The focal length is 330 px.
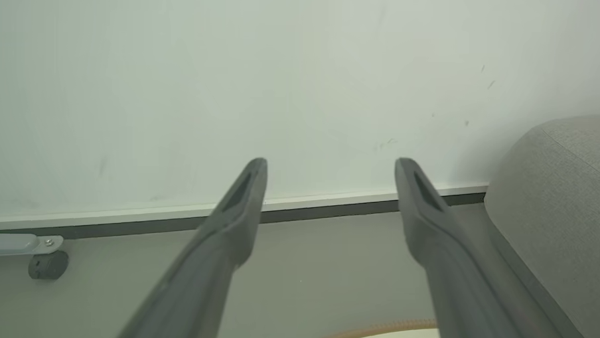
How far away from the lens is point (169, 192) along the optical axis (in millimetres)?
699

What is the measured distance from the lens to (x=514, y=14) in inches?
22.02

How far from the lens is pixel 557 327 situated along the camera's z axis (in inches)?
20.13

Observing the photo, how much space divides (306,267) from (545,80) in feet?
2.22

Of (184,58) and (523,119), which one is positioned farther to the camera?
(523,119)

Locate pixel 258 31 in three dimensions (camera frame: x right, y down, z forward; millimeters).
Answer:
(-69, -235, 540)

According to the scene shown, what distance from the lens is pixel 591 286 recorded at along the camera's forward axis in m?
0.43

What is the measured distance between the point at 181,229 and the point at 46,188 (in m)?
0.27

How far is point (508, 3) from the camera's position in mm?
546

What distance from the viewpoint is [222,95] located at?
0.60 meters

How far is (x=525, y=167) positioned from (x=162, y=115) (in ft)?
2.25

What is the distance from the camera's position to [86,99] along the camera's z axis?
0.57 metres

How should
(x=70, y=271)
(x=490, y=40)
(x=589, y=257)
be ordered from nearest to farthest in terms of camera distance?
(x=589, y=257)
(x=490, y=40)
(x=70, y=271)

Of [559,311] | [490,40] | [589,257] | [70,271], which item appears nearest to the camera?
[589,257]

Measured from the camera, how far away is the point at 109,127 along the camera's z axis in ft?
1.99

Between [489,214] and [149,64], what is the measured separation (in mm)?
722

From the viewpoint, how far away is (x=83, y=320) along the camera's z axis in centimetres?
59.0

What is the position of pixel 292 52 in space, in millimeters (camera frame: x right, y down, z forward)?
(-12, -209, 566)

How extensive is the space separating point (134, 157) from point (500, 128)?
0.81m

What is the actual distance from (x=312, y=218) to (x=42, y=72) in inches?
23.46

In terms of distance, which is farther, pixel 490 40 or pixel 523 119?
pixel 523 119

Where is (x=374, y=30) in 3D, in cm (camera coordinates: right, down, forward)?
(13.6, -25.3, 55.7)

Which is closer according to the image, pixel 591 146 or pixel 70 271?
pixel 591 146
